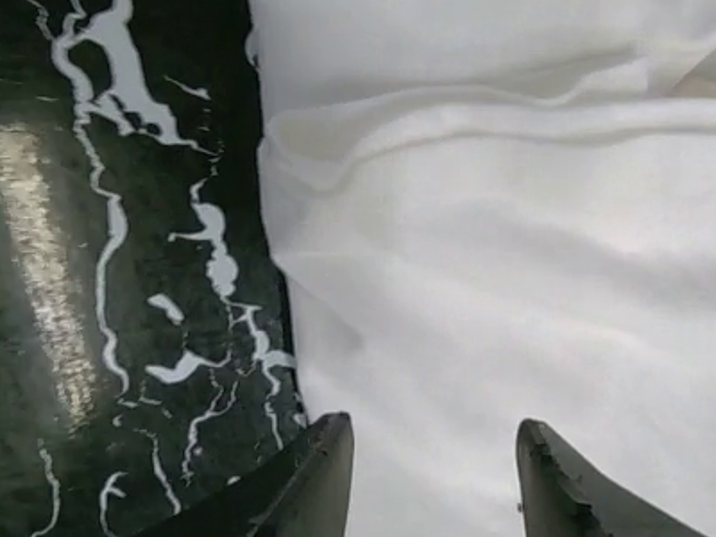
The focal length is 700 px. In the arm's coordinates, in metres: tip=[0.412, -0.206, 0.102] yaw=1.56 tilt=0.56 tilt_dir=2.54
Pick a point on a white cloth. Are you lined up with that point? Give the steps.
White cloth: at (593, 158)
Where the gripper would land: (364, 327)
Error right in the picture ~ 0.063 m
Error up in the picture ~ 0.049 m
Picture right, in the arm's axes = (cos(yaw), sin(yaw)) = (cos(1.56), sin(1.56)) = (0.011, 1.000)
Picture up, in the arm's axes = (-sin(yaw), cos(yaw)) = (-1.000, 0.011)
Move = error right * picture right + error up * picture up = 0.063 * (0.011, 1.000) + 0.049 * (-1.000, 0.011) = (-0.048, 0.064) m
Target = tip + move = (0.412, -0.206) + (-0.048, 0.064) = (0.364, -0.142) m
Length of the move = sqrt((-0.048)**2 + 0.064**2) = 0.080 m
Lined up (within 0.02 m)? 0.080 >= 0.02, so no
